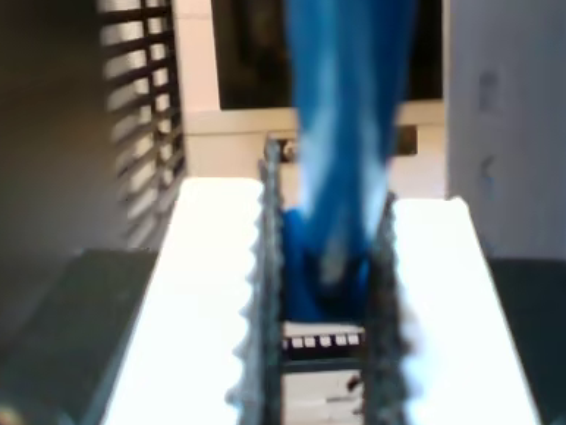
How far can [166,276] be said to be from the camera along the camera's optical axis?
0.090 meters

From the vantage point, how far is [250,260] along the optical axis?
9.3cm

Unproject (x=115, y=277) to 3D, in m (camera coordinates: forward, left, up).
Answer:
(0.091, 0.017, -0.007)

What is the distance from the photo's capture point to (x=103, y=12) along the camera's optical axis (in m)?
0.396

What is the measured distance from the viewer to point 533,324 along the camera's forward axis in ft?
0.271

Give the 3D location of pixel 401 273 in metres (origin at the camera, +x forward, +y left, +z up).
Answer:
(0.090, -0.012, -0.006)

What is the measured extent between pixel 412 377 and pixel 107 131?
0.338 meters

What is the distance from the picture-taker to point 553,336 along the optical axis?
81 millimetres

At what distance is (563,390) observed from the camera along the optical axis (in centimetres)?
7.3

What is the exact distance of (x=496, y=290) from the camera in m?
0.088

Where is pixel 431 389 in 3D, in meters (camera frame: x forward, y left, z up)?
(0.073, -0.012, -0.015)

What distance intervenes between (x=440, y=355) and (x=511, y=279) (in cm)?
1.7

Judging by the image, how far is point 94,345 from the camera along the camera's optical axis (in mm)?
80

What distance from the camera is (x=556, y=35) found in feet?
0.713

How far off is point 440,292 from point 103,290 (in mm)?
33
